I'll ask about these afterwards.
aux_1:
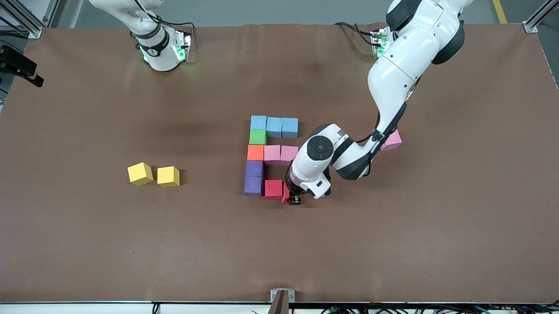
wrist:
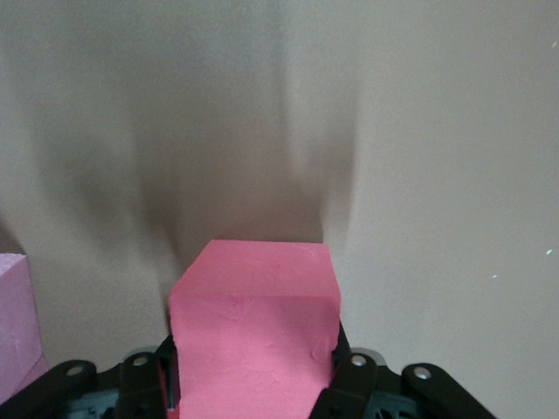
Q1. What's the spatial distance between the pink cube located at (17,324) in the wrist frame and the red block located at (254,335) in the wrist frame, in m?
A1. 0.122

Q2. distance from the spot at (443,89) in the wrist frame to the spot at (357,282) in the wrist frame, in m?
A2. 0.105

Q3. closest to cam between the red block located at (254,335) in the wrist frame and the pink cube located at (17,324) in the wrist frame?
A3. red block

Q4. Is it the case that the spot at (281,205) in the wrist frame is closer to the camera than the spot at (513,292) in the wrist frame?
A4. Yep.

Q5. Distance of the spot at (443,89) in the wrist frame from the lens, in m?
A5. 0.154

